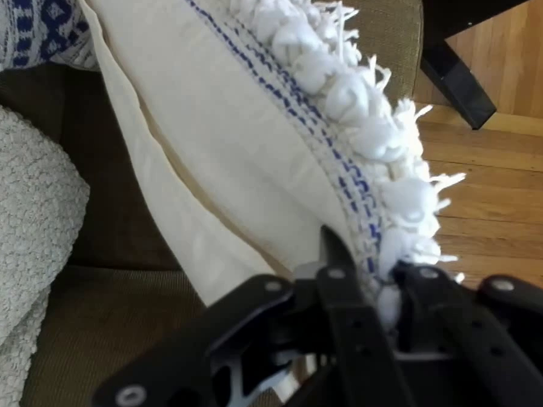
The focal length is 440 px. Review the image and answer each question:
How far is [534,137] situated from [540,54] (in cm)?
22.9

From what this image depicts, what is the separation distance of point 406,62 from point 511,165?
2.372 feet

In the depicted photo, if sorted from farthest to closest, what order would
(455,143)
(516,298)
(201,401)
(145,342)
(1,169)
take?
(455,143) → (145,342) → (1,169) → (516,298) → (201,401)

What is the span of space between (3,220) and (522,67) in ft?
4.28

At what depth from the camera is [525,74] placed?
4.073ft

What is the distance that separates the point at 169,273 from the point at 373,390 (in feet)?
2.01

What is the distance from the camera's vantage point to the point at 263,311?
10.9 centimetres

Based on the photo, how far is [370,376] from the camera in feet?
0.26

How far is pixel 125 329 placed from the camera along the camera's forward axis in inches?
21.10

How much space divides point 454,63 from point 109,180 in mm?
868

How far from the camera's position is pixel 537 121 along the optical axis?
1.27 meters

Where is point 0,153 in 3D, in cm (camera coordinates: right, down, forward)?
(-28.2, -5.2, 46.3)

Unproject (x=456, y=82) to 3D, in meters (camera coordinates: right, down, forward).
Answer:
(0.455, -0.299, 1.098)

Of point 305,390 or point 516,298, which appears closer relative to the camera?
point 305,390

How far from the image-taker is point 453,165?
4.084ft

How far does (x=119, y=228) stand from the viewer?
659mm

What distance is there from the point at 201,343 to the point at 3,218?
449mm

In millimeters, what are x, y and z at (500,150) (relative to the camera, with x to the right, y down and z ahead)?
(647, -150, 1260)

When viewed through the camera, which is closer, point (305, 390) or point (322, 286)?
point (305, 390)

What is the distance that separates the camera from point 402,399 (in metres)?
0.07

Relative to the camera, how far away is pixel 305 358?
0.13 metres

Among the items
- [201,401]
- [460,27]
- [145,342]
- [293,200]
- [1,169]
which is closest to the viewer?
[201,401]

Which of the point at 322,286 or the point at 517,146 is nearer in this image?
the point at 322,286
